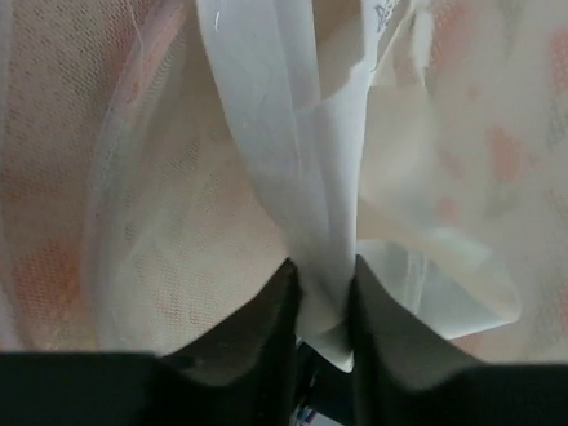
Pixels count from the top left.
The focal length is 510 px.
The camera's distance to the bra at (279, 110) comes out to 11.6 cm.
The camera sees the point at (249, 4) at a depth of 10.7 cm.
Relative to the camera, the point at (84, 382) sits at a depth of 3.5 cm.
In camera coordinates, the point at (313, 260) has a depth of 13.0 cm.
The scene depth at the point at (400, 367) is 7.0 cm.
